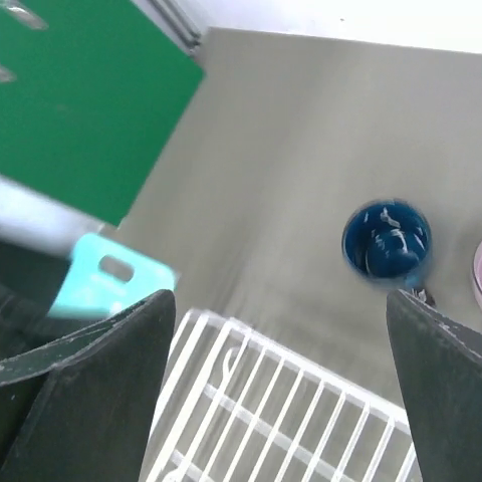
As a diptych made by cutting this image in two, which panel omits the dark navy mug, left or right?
left
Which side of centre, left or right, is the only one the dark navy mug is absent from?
left
